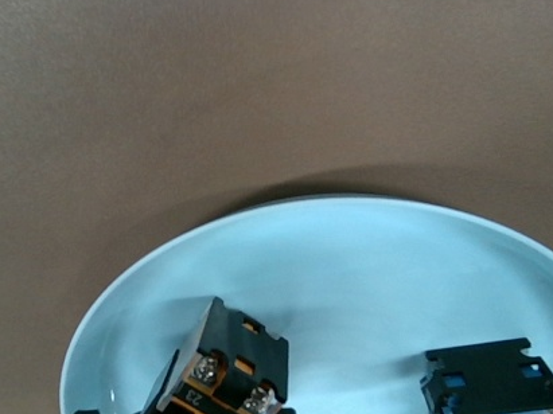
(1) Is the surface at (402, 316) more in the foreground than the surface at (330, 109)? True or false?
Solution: false
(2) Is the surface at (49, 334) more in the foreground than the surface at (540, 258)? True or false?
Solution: false
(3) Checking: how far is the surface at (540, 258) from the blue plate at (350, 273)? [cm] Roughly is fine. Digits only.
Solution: 5
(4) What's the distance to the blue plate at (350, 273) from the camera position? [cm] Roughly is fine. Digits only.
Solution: 16
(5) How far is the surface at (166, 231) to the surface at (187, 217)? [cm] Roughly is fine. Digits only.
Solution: 1
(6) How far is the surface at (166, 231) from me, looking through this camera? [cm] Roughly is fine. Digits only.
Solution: 16
